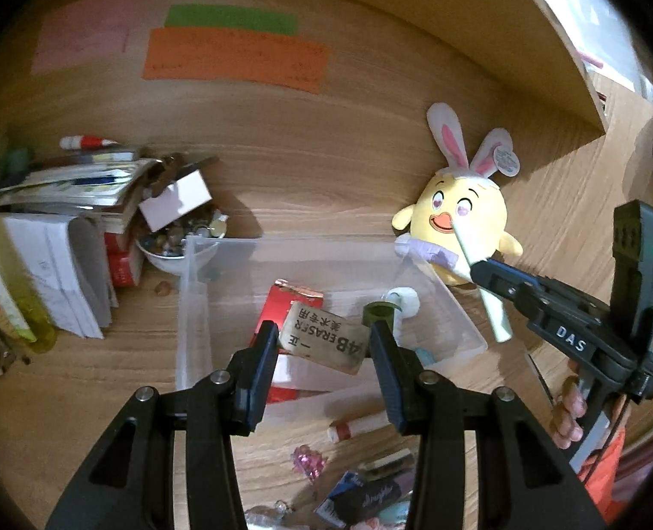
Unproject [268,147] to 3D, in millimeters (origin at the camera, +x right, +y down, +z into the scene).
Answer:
(-71, -144, 295)

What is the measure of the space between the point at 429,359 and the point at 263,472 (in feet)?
0.66

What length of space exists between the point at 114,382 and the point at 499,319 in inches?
12.85

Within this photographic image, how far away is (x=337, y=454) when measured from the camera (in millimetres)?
176

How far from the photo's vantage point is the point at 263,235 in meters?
0.37

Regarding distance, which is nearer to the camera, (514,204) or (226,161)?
(226,161)

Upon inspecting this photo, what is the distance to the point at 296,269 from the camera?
0.28 meters

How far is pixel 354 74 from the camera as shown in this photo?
263 mm

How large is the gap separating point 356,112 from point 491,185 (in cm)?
21.7

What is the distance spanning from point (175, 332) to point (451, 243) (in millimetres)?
351

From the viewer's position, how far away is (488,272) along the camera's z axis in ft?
0.55

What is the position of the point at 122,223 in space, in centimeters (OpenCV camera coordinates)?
(-18.4, -3.7, 18.3)

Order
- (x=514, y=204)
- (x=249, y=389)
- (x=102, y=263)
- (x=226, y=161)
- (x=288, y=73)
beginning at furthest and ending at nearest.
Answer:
(x=514, y=204), (x=226, y=161), (x=288, y=73), (x=102, y=263), (x=249, y=389)

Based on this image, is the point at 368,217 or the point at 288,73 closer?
the point at 288,73

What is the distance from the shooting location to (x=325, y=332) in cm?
11.7

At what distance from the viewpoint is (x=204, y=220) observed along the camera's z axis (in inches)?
10.52

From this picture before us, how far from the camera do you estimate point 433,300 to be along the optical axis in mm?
280

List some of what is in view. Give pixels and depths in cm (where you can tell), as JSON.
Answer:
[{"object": "white tube", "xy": [321, 372]}, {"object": "dark green bottle", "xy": [379, 314]}, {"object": "clear plastic bin", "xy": [188, 310]}, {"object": "white-and-red tube", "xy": [356, 428], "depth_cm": 18.7}, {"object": "worn tan eraser", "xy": [322, 343], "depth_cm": 11.5}]
